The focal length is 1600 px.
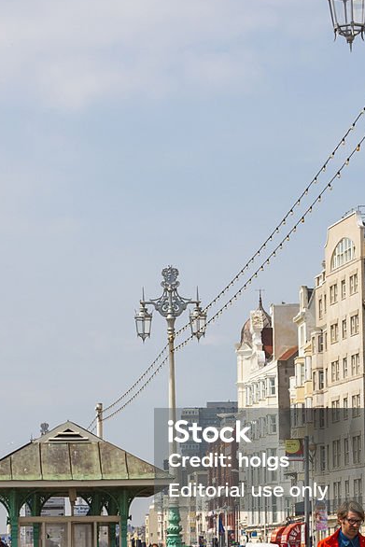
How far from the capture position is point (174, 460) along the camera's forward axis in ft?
147

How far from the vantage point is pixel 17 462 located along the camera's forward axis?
29.9 m

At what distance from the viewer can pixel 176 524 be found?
44.0 metres

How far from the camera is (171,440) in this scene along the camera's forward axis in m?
44.1

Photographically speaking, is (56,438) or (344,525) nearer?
(344,525)

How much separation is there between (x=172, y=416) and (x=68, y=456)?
13.0 m

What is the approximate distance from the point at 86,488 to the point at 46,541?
4.16ft

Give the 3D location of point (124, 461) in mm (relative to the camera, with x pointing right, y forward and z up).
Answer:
(-1093, 30275, -3554)

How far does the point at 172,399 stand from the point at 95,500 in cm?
1287

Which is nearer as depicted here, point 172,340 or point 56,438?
point 56,438

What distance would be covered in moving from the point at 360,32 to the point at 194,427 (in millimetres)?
56930

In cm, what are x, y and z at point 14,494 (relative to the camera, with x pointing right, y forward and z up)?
(-314, 3000, -413)

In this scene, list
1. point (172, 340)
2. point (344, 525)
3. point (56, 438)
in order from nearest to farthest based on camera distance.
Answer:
point (344, 525) < point (56, 438) < point (172, 340)

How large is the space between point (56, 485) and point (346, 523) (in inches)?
701

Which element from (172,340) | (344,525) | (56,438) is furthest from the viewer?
(172,340)

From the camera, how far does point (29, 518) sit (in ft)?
96.4

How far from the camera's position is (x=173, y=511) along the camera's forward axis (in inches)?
1730

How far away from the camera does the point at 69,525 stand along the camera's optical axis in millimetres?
29342

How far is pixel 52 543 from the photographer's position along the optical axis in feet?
96.6

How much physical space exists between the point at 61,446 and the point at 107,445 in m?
0.94

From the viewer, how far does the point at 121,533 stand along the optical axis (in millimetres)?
29925

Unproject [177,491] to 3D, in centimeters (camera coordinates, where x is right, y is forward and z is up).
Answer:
(-11, 3728, -508)
